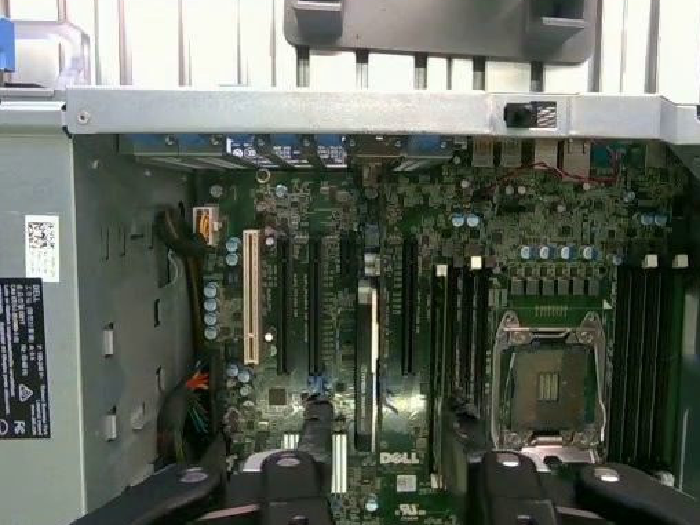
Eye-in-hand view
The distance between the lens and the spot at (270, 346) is 14.2 inches.
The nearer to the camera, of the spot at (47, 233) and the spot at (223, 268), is the spot at (47, 233).
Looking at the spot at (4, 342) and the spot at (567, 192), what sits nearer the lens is the spot at (4, 342).
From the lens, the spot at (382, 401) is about 14.4 inches away.
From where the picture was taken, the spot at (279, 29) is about 14.3 inches away.
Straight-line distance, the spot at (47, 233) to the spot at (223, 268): 6.0 inches.
